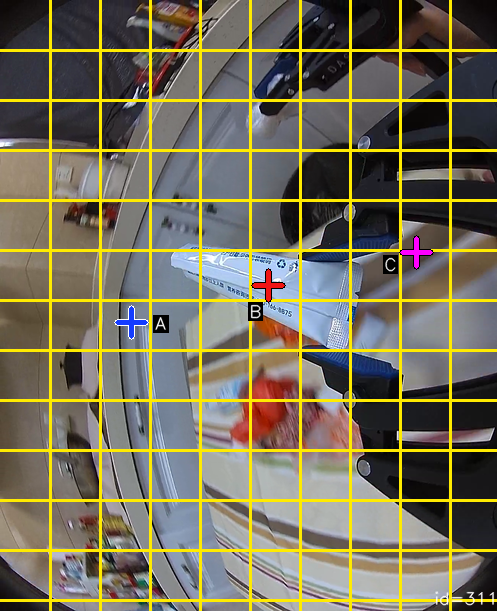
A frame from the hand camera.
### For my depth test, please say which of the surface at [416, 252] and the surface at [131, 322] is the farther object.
surface at [131, 322]

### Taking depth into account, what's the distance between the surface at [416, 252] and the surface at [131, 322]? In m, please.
0.78

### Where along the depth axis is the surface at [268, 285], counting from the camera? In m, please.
0.12

